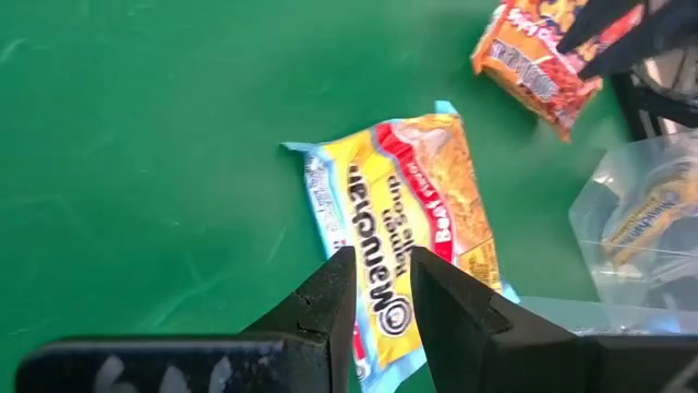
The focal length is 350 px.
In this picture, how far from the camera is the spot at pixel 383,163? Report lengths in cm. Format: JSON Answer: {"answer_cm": 19.2}
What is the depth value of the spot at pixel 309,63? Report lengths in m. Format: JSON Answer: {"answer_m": 0.195}
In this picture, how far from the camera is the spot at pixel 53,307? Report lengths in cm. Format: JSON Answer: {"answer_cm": 12.9}
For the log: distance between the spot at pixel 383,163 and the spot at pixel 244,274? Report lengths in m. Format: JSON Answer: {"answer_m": 0.091}
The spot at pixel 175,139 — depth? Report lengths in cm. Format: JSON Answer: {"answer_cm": 15.5}
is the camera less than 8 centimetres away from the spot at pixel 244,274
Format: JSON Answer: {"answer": false}
